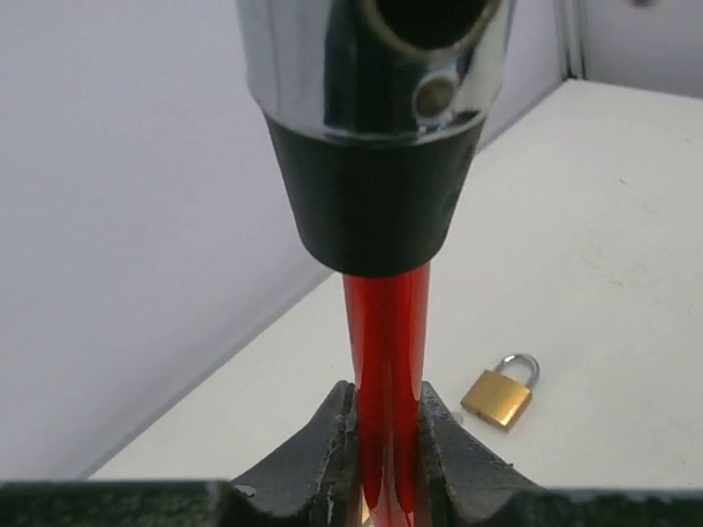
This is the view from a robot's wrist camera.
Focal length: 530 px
[request] To pick up the small brass padlock seen at (498, 398), how wide is it across?
[reply] Approximately 5 cm.
[request] So how far away from us is the small brass padlock seen at (498, 398) in this picture?
[reply] Roughly 45 cm from the viewpoint.
